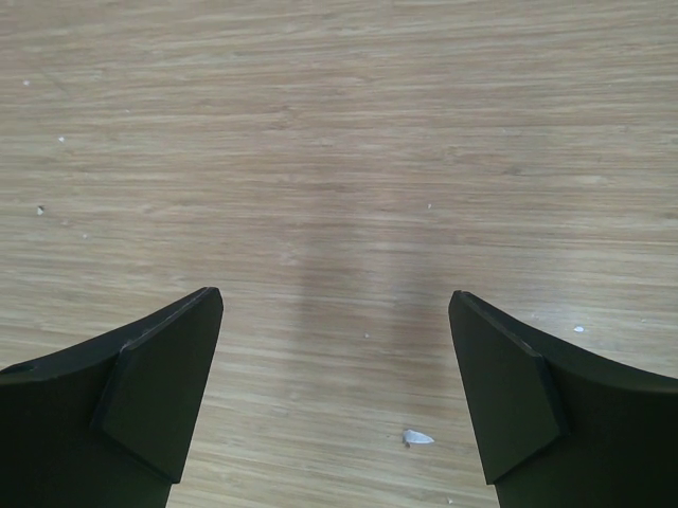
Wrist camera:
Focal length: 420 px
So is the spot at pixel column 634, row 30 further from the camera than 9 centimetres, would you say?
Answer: yep
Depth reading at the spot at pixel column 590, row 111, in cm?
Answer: Estimated at 22.4 centimetres.
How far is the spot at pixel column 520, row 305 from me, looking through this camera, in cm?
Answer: The depth is 22.2 centimetres.
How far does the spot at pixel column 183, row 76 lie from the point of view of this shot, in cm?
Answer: That's 28.3 centimetres.
